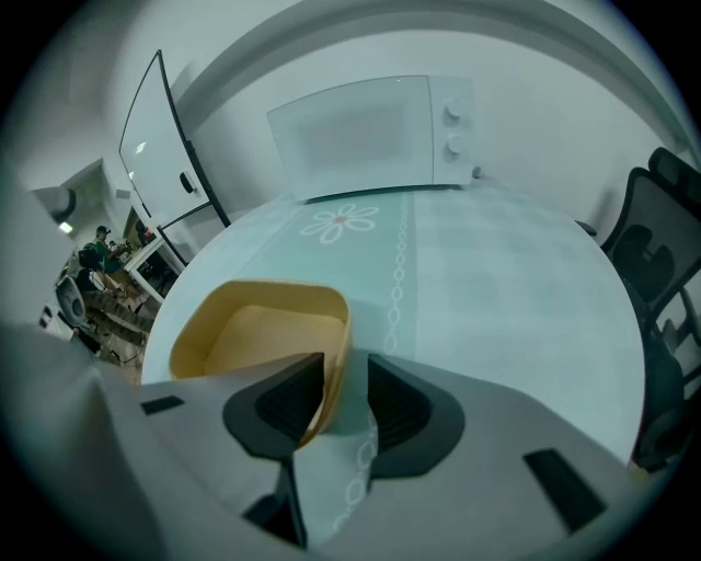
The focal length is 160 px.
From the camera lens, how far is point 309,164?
348 mm

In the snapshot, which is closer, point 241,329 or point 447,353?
point 447,353

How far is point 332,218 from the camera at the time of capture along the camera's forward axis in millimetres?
326

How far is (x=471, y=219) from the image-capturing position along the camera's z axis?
23.2 centimetres

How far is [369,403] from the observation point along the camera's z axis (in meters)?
0.103

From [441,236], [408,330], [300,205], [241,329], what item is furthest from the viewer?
[300,205]

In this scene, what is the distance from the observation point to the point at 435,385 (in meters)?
0.065

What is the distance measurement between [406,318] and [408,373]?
67 millimetres

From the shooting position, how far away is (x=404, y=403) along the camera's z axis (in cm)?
7.1

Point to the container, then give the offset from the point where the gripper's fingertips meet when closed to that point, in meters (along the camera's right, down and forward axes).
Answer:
(259, 340), offset (-0.083, 0.009, 0.039)

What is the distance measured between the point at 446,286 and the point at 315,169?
0.382 m

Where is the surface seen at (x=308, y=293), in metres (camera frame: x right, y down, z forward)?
(-0.036, 0.013, 0.140)

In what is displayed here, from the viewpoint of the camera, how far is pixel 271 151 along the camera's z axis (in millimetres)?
681

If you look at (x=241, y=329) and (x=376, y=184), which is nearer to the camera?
(x=241, y=329)

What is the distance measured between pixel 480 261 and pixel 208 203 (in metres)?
1.067

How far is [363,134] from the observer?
0.283 meters

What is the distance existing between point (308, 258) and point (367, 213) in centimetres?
15.3

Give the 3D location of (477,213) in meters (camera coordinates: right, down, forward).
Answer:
(0.228, -0.116, 0.244)
